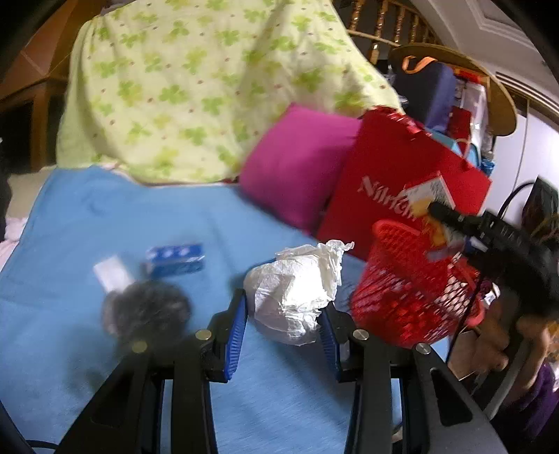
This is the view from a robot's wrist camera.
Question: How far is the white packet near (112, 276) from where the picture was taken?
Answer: ~23.7 centimeters

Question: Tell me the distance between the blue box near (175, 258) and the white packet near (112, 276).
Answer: ~10.7 centimeters

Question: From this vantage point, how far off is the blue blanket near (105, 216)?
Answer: ~37.8 centimeters

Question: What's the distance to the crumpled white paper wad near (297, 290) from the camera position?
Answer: ~10.3 centimeters

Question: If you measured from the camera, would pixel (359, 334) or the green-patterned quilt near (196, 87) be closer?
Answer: pixel (359, 334)

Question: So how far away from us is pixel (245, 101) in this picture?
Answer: ~76.4 centimeters

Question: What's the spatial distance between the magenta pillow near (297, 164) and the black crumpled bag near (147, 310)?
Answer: ~45.0 centimeters

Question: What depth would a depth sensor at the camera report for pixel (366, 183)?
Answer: ~39.4 centimeters

